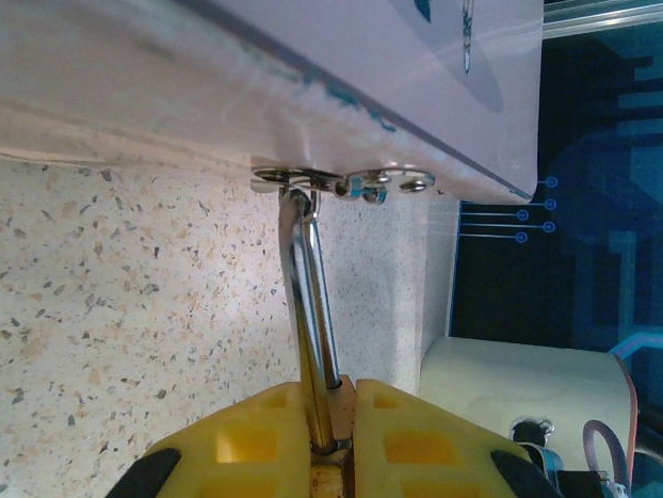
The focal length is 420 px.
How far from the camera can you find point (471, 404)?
445 millimetres

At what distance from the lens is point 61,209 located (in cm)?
10.6

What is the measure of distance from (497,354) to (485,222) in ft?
0.928

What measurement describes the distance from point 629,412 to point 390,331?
235 millimetres

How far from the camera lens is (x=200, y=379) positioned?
0.156 meters

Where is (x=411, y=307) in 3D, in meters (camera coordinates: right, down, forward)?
(0.082, 0.060, 0.422)

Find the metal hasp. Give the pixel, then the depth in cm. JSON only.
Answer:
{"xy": [339, 181], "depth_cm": 8.5}

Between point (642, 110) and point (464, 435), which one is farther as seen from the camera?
point (642, 110)

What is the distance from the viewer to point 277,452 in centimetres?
6.2

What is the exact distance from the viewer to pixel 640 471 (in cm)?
56.8

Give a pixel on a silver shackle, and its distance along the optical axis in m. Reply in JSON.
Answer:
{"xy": [307, 284], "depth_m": 0.081}

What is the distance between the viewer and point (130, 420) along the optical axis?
0.128m

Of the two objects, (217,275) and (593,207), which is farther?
(593,207)

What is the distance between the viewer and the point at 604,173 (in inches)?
24.93

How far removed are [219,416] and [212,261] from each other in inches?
3.67

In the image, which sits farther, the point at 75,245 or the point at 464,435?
the point at 75,245

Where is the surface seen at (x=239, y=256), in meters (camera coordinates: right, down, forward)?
(-0.038, 0.003, 0.172)

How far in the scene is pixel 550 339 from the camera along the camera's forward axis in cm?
62.9

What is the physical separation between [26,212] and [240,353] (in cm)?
10.0
